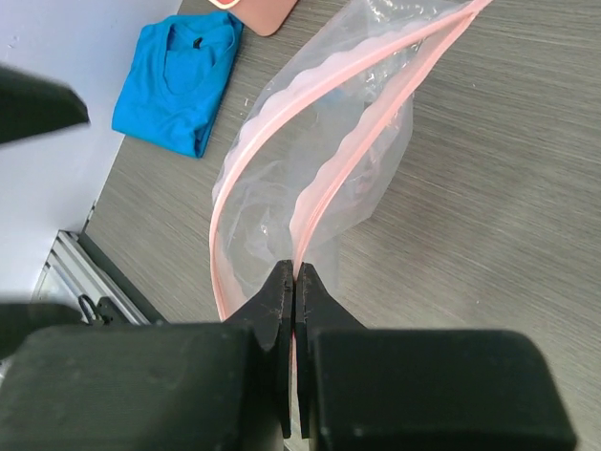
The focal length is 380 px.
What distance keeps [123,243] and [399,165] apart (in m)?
0.47

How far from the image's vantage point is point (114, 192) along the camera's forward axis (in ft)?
2.17

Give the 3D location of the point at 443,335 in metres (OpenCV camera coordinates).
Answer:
(0.013, 0.010, 0.035)

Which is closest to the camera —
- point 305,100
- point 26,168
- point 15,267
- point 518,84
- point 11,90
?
point 305,100

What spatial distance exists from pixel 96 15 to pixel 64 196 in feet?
1.07

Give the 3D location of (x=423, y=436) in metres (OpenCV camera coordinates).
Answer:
(0.010, 0.017, 0.029)

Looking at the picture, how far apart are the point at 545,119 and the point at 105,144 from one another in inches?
27.89

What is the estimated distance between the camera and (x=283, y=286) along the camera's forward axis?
11.4 centimetres

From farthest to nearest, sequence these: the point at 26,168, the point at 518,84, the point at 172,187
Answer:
the point at 26,168 > the point at 172,187 > the point at 518,84

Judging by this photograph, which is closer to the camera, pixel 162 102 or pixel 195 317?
pixel 195 317

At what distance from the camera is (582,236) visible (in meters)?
0.30

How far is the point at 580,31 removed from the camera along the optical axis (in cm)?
32.6

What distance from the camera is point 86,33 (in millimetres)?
606

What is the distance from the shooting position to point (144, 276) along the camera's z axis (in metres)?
0.59

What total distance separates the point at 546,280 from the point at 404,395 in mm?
348

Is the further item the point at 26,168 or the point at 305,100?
the point at 26,168

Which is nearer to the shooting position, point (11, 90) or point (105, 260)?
point (11, 90)

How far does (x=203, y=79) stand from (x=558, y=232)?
478 millimetres

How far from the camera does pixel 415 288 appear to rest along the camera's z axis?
14.57 inches

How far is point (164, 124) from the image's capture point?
576 mm

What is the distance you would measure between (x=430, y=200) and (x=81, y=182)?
655mm

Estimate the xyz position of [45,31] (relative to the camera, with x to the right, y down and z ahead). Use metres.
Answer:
(-0.389, -0.296, 0.569)

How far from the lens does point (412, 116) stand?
38.8 centimetres
